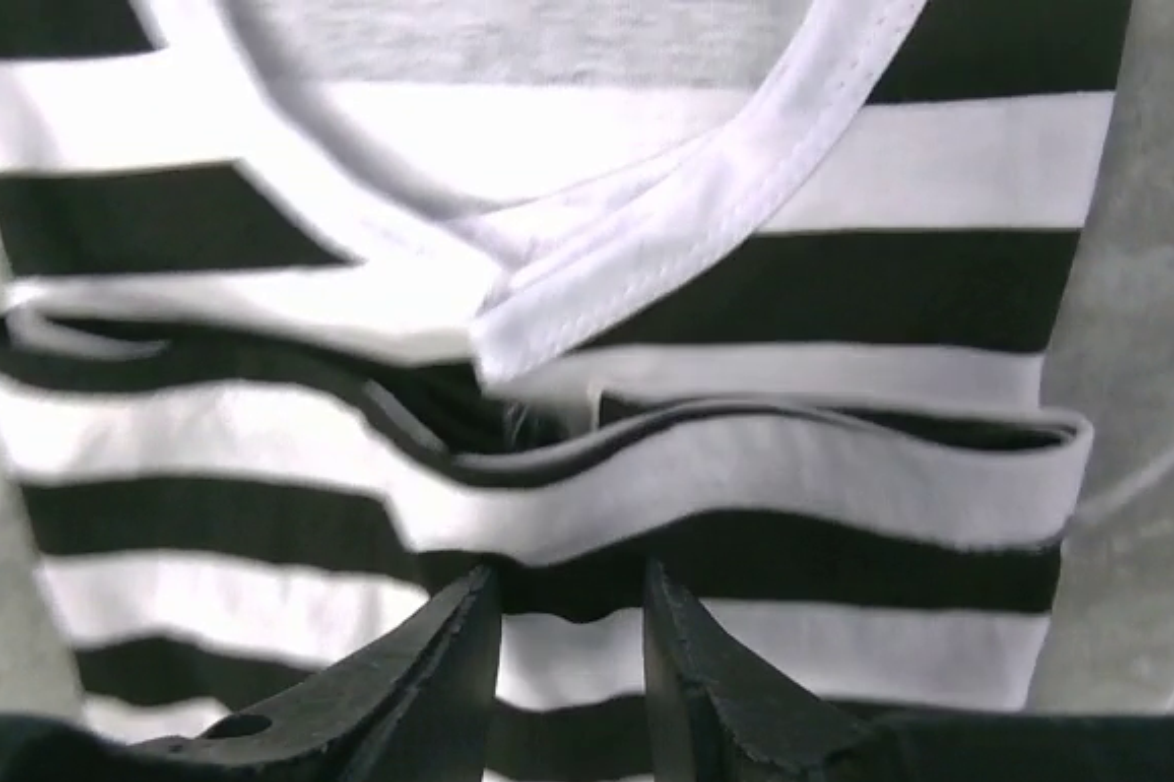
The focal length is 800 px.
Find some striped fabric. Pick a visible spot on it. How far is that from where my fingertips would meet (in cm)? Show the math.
Where the fingertips would meet: at (568, 582), depth ≈ 14.9 cm
Striped fabric: at (281, 407), depth ≈ 15.2 cm
Ahead = object depth - fingertip depth = 15.2 - 14.9 = 0.3 cm
Right of the fingertips ≈ -5.5 cm
Down from the fingertips ≈ -3.3 cm
Straight-line distance = sqrt(ahead^2 + right^2 + down^2) = sqrt(0.3^2 + (-5.5)^2 + (-3.3)^2) = 6.4 cm
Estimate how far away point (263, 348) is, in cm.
14.9
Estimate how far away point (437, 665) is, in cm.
9.8
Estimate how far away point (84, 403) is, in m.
0.148
